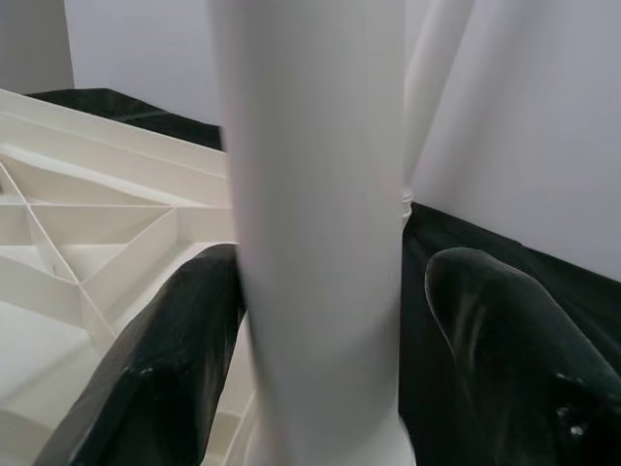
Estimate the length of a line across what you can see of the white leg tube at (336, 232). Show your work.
Physical size ~ 3.3 cm
Opposite edges: (238, 234), (400, 231)
Size in pixels = sqrt((400 - 238)**2 + (234 - 231)**2) = 162 px
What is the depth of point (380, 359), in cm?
8.5
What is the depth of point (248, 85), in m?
0.065
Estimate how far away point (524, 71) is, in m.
0.384
